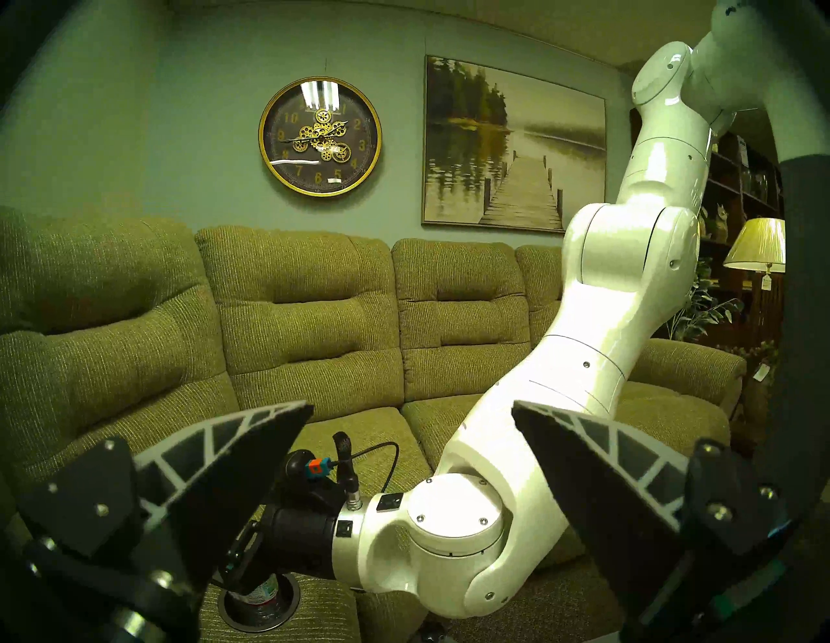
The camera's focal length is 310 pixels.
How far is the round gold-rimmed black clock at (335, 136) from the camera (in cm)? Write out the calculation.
Real span ~ 59.1 cm
Endpoints: (259, 136), (381, 136)
Span in the image = 381 - 259 = 122 px
Depth = focal length * real span / span in the image = 310 * 59.1 / 122 = 150.2 cm
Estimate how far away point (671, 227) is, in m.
0.25
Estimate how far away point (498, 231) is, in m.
1.77
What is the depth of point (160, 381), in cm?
66.0
